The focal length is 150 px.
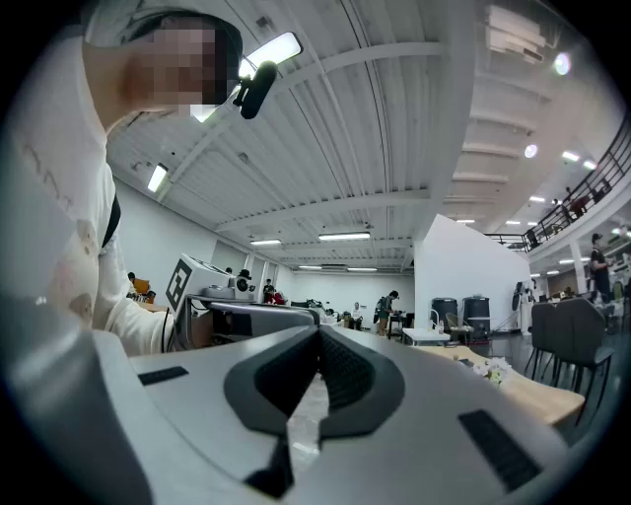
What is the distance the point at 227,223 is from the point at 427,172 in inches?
187.76

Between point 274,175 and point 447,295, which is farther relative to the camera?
point 447,295

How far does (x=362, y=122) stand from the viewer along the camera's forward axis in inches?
51.81

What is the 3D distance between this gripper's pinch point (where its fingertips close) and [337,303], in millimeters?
5632

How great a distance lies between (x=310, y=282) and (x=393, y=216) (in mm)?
3910

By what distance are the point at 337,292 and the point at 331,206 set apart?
3.74 meters

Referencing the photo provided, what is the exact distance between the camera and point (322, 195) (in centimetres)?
262.4

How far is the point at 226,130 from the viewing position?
1.45 metres

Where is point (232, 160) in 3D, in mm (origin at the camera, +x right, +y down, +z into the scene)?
(-1345, -1461, 1939)

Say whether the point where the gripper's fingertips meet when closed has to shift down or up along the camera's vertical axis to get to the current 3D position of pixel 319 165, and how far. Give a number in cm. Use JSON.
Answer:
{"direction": "up", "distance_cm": 133.2}

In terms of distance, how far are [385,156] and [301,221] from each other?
7.732 feet

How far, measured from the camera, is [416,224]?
2.94m

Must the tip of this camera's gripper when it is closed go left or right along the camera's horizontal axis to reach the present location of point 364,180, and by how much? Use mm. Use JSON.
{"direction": "right", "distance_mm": 738}

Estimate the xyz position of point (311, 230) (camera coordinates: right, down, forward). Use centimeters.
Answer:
(-17.4, -60.4, 393.1)

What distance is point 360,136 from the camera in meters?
1.49

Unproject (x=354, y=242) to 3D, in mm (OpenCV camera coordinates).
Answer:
(1068, -313, 4238)

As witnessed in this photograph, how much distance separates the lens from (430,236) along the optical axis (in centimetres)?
339.1

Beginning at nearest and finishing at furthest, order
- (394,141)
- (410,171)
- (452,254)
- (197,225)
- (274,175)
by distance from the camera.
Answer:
(394,141), (410,171), (274,175), (452,254), (197,225)

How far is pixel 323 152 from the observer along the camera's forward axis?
5.821ft

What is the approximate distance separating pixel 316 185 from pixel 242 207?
193.0 centimetres

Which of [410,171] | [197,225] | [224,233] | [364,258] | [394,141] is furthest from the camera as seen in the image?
[364,258]

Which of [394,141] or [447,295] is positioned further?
[447,295]

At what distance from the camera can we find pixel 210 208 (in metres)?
3.30

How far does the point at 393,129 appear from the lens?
4.291 ft

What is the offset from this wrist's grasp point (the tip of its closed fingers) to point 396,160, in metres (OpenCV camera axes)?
(1.078, -1.307, 1.581)

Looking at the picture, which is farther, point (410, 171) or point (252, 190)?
point (252, 190)

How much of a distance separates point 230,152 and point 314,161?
128.2 cm
